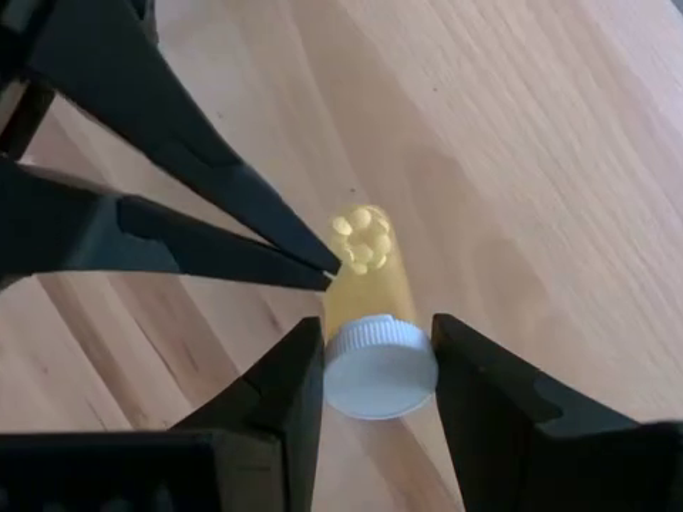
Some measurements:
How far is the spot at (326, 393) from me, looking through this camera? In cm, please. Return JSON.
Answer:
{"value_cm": 9.6}
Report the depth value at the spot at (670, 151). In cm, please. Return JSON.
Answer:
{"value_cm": 19.4}
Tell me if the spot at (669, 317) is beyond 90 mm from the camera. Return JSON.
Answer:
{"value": true}
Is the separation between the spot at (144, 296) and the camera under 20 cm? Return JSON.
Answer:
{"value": false}
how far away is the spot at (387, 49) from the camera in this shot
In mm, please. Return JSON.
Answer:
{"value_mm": 193}
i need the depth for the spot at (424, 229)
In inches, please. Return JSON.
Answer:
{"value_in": 7.5}
